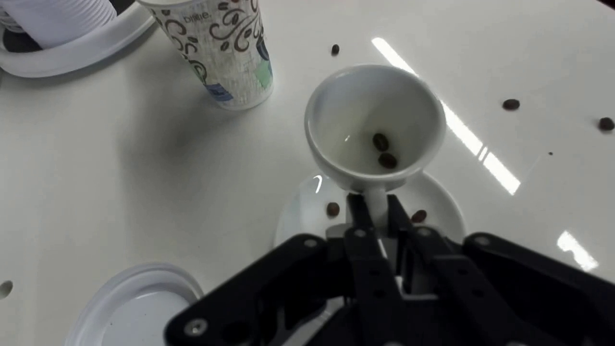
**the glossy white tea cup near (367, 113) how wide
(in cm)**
About 6.2 centimeters.

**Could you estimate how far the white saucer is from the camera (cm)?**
Approximately 23.2 centimeters.

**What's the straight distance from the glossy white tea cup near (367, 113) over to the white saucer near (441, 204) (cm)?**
Estimated: 8.9 centimeters.

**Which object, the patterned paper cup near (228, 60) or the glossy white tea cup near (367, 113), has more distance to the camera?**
It's the patterned paper cup.

